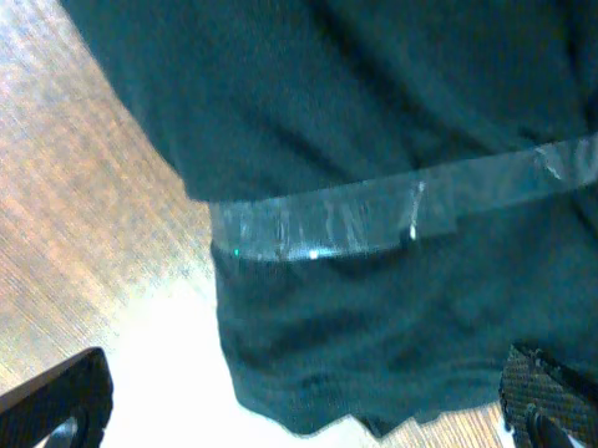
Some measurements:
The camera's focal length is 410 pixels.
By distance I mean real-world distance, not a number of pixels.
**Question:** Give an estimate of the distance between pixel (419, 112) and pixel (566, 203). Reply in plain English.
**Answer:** Pixel (419, 112) and pixel (566, 203) sit about 0.045 m from each other.

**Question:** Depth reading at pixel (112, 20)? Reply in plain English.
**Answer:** From where the picture was taken, pixel (112, 20) is about 0.086 m away.

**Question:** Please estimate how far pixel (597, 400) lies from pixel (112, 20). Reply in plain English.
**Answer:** In the real scene, pixel (597, 400) and pixel (112, 20) are separated by 0.117 m, point to point.

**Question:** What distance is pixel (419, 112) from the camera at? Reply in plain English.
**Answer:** The distance between the camera and pixel (419, 112) comes out to 0.087 m.

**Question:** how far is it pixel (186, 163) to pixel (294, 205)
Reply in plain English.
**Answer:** distance from pixel (186, 163) to pixel (294, 205) is roughly 0.027 m

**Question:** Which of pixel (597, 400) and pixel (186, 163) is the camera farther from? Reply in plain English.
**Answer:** Of pixel (597, 400) and pixel (186, 163), the camera is farther from pixel (186, 163).

